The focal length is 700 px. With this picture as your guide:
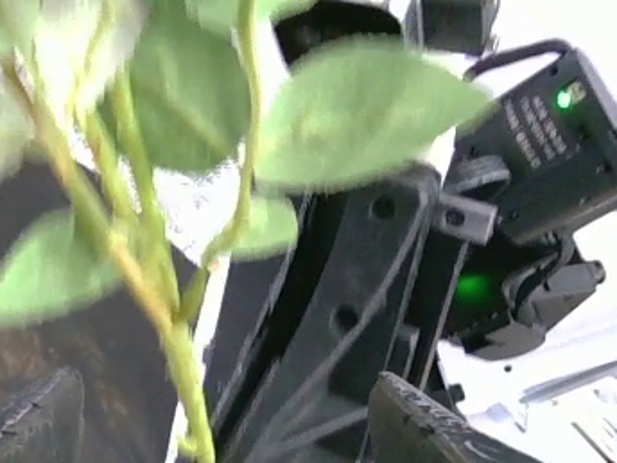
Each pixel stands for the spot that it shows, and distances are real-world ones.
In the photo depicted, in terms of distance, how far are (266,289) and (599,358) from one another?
0.36m

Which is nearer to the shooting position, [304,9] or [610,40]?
[304,9]

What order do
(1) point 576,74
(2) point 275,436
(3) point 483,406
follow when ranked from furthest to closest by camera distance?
(3) point 483,406, (1) point 576,74, (2) point 275,436

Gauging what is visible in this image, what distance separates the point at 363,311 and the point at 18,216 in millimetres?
398

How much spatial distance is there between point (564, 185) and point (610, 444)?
90.3 centimetres

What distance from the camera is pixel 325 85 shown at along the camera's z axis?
0.392 ft

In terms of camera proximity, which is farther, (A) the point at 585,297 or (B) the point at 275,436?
(A) the point at 585,297

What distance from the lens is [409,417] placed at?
11.7 centimetres

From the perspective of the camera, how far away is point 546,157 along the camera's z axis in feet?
0.87

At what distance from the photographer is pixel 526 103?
0.27 meters

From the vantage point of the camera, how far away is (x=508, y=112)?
0.896ft

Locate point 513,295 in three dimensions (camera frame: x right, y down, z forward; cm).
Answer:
(9.2, 3.0, 32.7)

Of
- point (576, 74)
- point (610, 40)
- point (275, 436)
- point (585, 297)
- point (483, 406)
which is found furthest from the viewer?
point (610, 40)

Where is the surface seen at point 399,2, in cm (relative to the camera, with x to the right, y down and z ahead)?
(2.3, -5.9, 19.3)

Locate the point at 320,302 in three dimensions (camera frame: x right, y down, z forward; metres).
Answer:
(0.003, 0.020, 0.199)

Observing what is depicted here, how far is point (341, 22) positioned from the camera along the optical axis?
20.5 centimetres

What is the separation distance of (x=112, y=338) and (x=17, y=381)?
88 mm

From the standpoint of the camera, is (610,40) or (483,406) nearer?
(483,406)

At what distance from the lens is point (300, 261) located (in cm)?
22.1

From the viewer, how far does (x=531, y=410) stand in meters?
0.92

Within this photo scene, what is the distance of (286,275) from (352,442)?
6.1cm

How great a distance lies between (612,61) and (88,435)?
617mm

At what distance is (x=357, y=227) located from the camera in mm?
201
